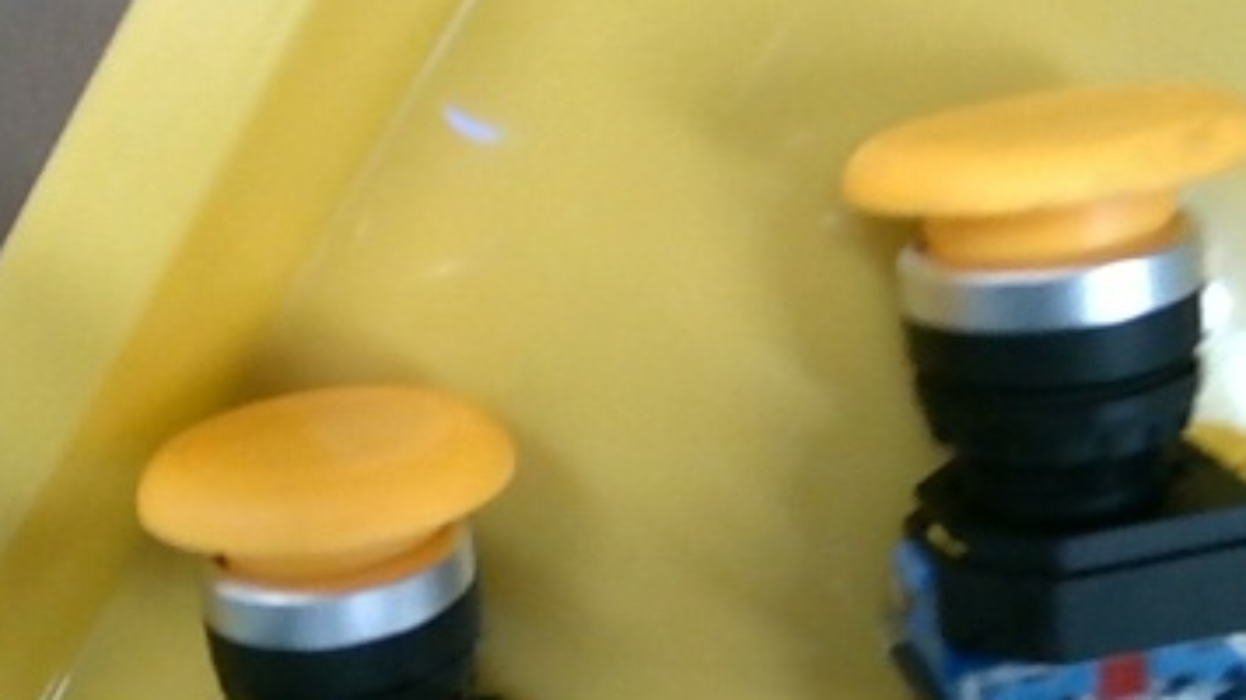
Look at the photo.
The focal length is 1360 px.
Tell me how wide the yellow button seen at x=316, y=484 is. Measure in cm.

About 3.6cm, judging by the image.

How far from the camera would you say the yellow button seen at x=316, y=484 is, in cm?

13.2cm.

